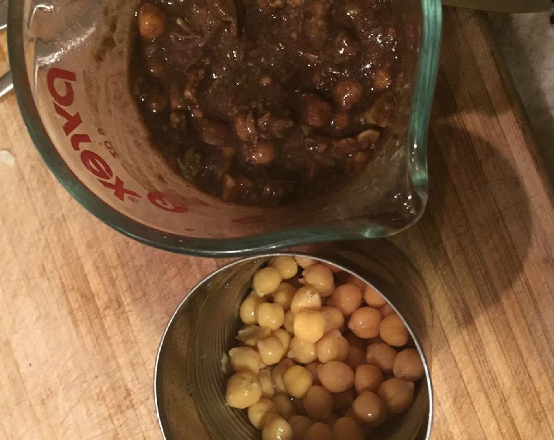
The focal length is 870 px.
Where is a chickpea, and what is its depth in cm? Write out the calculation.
Position in the image: (242, 390)
Opposite edges: (230, 406), (255, 374)
Apparent size = sqrt((255 - 230)^2 + (406 - 374)^2) = 41 px
Physical size: about 1.2 cm
Depth = focal length * physical size / apparent size = 870 * 1.2 / 41 = 25.5 cm
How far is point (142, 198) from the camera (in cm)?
21.9
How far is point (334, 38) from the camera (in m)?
0.236
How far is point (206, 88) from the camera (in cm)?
23.8
